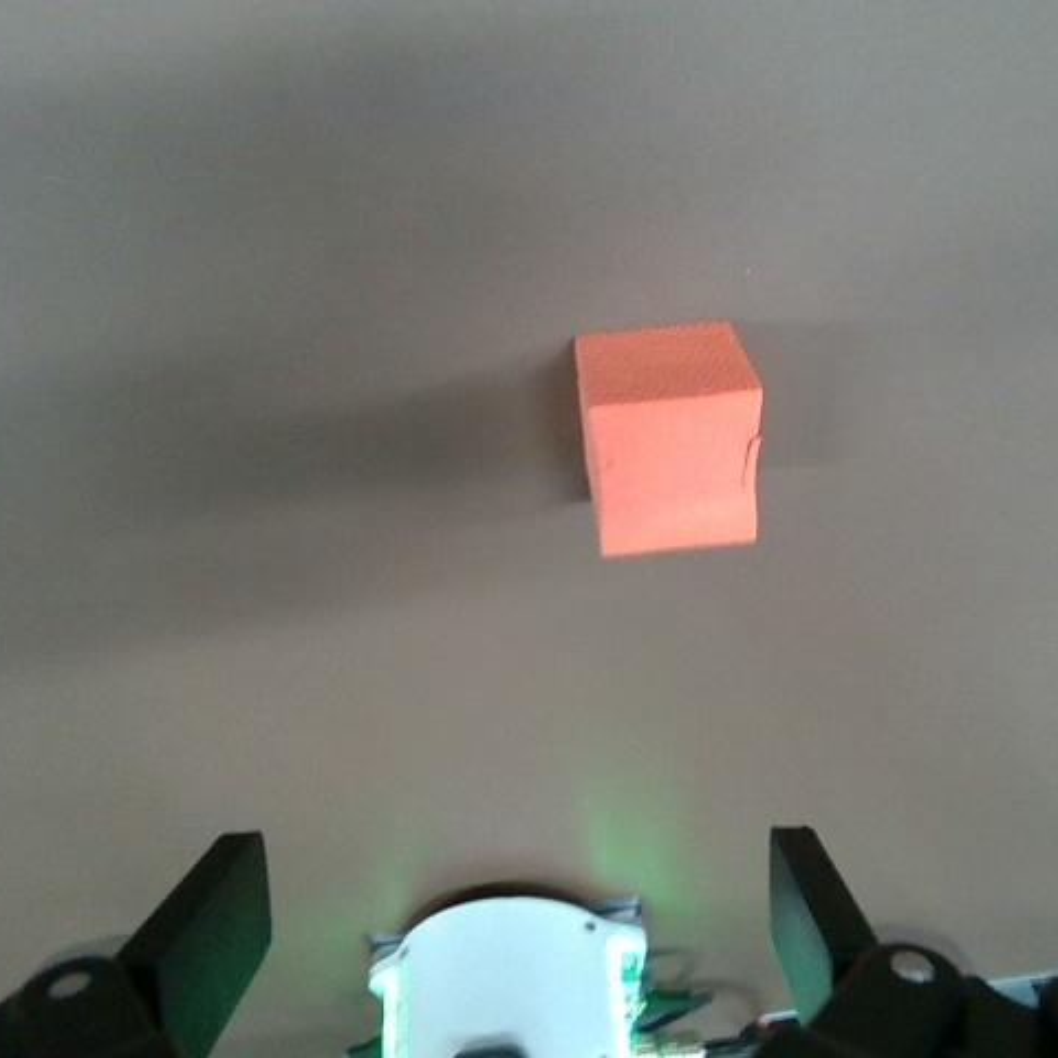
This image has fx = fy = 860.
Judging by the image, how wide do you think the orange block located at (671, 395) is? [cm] Best guess: 6.3cm.
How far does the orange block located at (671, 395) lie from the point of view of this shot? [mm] The depth is 298mm.
